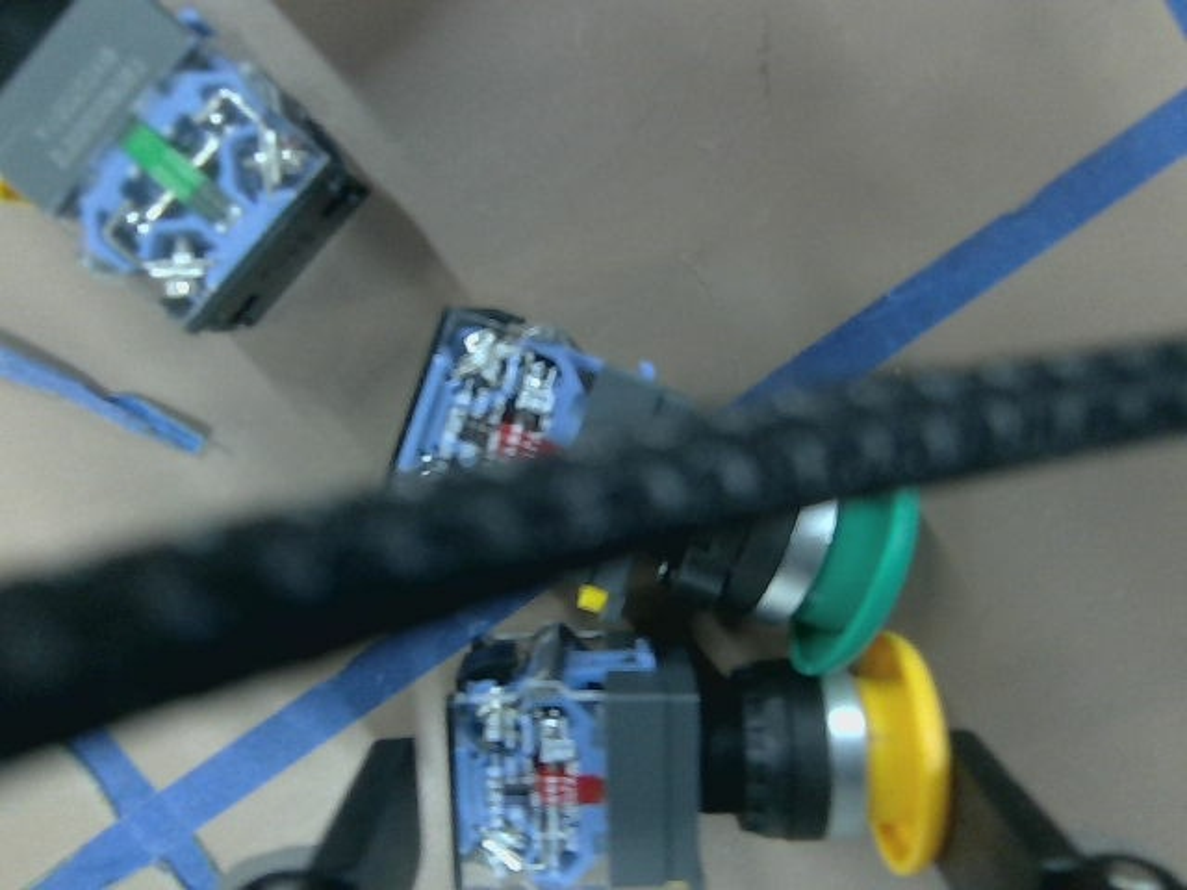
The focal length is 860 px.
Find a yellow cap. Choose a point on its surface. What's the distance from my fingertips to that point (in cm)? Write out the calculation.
Where the fingertips would meet: pixel (664, 755), depth ≈ 16.0 cm
Yellow cap: pixel (896, 686), depth ≈ 13.7 cm
Ahead = object depth − fingertip depth = 13.7 − 16.0 = -2.3 cm
Right of the fingertips ≈ 3.5 cm
Down from the fingertips ≈ -2.0 cm
Straight-line distance = √(ahead² + right² + down²) = √((-2.3)² + 3.5² + (-2.0)²) = 4.6 cm
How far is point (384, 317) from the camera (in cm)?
15.3
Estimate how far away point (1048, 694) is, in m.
0.17
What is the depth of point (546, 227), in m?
0.15
